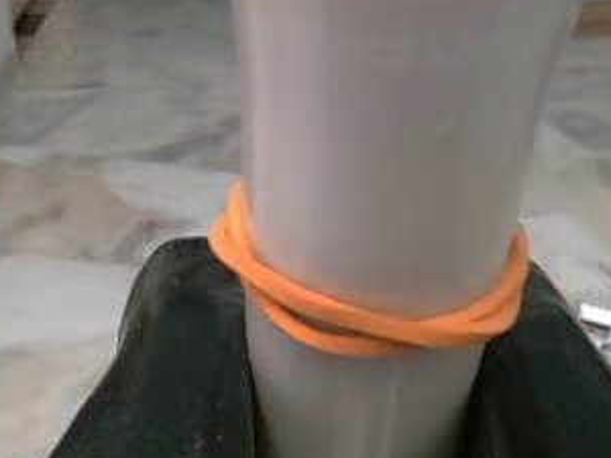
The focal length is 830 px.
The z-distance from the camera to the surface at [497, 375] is 75mm.
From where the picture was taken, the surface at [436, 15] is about 77mm away.
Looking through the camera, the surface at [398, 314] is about 61mm away.
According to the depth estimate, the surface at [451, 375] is 68mm from the camera.
